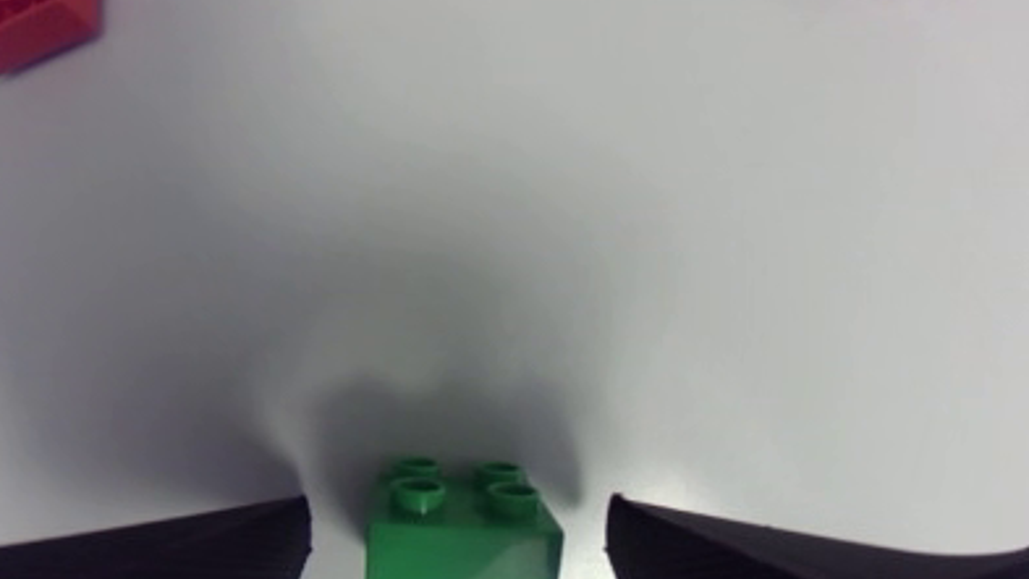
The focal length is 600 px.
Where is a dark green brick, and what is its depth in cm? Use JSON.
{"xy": [464, 551], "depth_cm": 8.9}
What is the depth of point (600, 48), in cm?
11.7
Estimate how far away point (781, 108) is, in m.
0.123
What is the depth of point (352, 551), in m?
0.120
